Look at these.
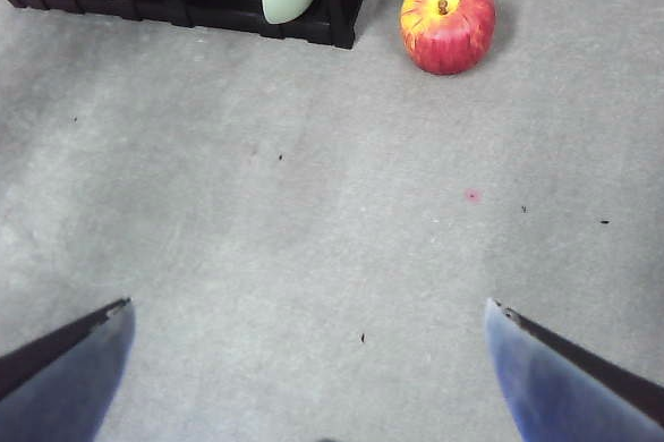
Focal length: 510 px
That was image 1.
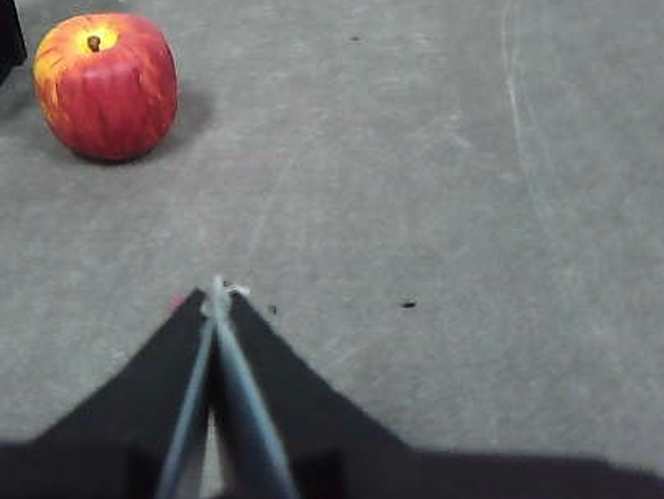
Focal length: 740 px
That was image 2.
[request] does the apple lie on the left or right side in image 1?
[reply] right
